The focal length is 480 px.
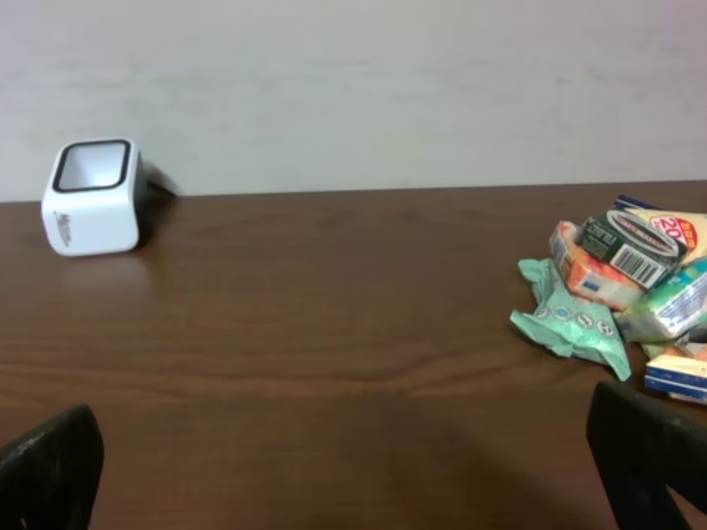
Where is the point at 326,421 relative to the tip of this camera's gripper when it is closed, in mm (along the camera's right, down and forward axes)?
(-13, 66, 210)

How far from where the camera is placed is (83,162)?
0.481 m

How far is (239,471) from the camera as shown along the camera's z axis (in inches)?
10.76

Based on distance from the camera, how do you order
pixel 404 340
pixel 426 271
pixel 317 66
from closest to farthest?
pixel 404 340, pixel 426 271, pixel 317 66

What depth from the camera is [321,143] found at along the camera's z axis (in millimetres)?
587

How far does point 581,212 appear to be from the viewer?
568 mm

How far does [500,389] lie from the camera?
329 millimetres

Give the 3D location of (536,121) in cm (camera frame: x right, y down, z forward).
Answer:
(22.5, -17.6, 59.4)

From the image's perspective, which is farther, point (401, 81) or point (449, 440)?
point (401, 81)

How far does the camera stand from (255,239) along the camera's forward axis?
0.511 meters

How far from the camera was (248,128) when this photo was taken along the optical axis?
1.872 feet

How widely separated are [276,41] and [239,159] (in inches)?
5.72

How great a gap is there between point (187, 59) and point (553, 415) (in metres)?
0.500

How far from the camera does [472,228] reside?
1.741 ft

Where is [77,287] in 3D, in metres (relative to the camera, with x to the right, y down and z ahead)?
(-0.257, 0.021, 0.432)

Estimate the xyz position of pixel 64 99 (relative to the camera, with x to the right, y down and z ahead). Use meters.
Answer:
(-0.336, -0.192, 0.534)

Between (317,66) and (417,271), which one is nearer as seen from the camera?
(417,271)

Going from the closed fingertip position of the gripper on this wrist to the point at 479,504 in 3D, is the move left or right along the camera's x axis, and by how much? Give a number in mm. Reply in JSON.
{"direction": "right", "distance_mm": 72}

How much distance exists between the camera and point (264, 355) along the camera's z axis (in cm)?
35.6

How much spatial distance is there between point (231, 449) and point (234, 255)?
23.7 cm

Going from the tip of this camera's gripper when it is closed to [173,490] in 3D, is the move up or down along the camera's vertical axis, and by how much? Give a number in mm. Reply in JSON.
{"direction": "down", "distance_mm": 92}

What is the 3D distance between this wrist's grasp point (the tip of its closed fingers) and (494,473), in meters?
0.216

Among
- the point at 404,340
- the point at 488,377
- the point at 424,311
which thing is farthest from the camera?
the point at 424,311

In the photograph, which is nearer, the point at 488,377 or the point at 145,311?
the point at 488,377

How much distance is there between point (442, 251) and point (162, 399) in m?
0.298

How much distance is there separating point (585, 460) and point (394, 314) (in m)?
0.171

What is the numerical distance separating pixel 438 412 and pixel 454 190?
0.376 m
